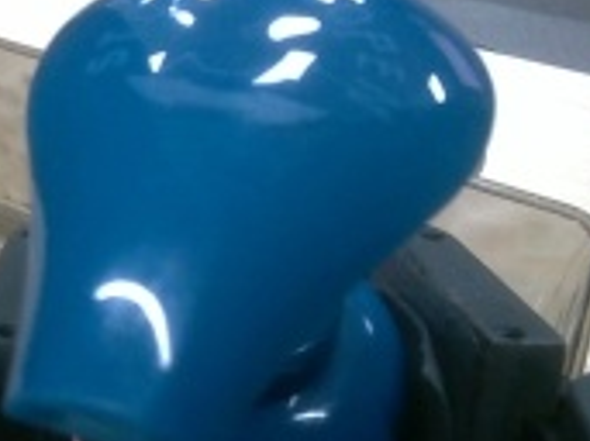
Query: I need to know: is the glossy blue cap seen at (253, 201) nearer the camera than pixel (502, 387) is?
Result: yes
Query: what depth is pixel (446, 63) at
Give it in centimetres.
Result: ~6.4 centimetres
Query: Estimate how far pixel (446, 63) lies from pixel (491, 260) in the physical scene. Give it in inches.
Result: ~5.8 inches
